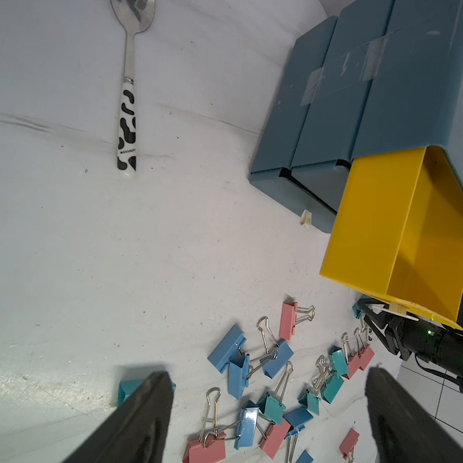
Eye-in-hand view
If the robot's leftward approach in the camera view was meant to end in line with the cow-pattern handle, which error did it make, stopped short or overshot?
stopped short
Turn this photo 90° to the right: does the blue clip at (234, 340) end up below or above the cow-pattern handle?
below
